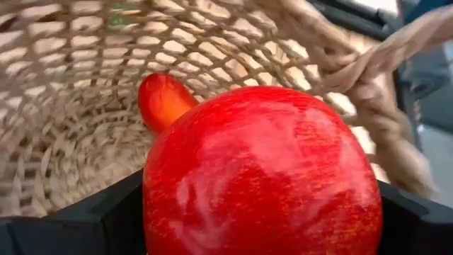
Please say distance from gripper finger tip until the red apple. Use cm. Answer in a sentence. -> The red apple is 4.9 centimeters away.
